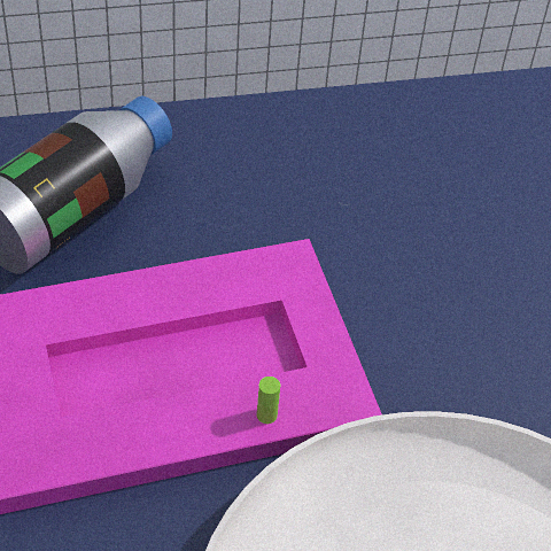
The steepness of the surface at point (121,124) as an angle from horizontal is 31 deg.
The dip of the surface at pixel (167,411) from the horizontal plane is 0 deg.
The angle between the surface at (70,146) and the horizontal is 6 deg.
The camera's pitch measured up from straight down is 41 deg.
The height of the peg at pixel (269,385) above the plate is 0.024 meters.
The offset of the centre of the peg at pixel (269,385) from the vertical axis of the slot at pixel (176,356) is 0.054 meters.
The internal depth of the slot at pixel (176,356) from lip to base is 0.010 meters.
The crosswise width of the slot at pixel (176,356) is 0.042 meters.
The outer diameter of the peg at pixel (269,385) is 0.010 meters.
